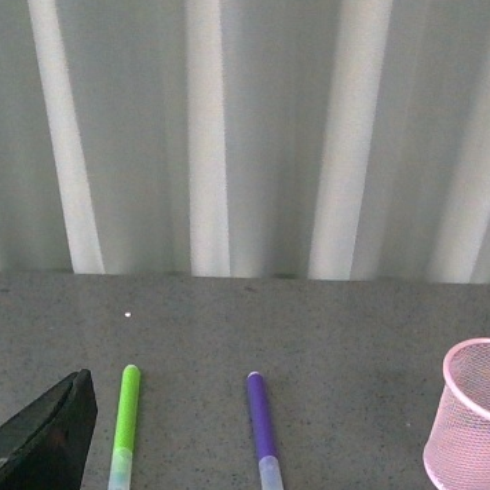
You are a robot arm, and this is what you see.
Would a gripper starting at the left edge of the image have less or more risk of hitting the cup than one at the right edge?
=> less
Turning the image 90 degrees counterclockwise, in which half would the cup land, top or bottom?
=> top
